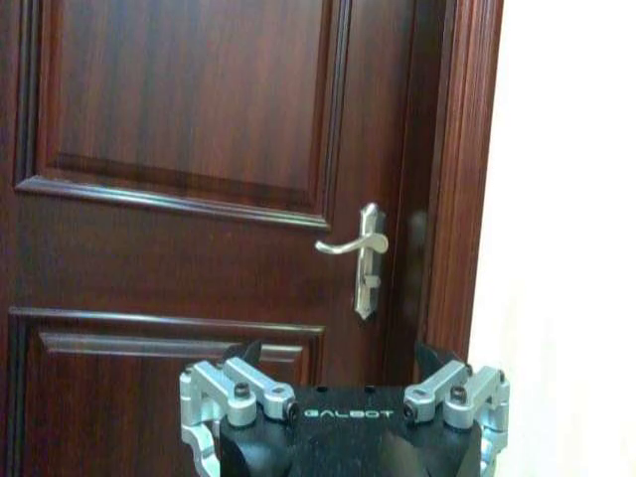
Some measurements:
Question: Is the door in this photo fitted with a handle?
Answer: Yes, it is.

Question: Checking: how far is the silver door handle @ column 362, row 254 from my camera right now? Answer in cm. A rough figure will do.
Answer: 56 cm

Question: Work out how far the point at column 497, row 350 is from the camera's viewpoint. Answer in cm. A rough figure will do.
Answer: 52 cm

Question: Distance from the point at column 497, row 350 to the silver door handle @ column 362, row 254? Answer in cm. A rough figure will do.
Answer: 24 cm

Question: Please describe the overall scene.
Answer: A dark reddish-brown panelled door with a silver lever handle stands in a matching frame, beside a plain white wall on the right. At the bottom of the view, a black and silver robotic gripper bearing the word "GALBOT" extends towards the door.

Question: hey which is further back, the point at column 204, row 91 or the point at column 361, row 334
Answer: the point at column 361, row 334

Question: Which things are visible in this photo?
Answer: Door, door handle, door frame, wall, robotic gripper.

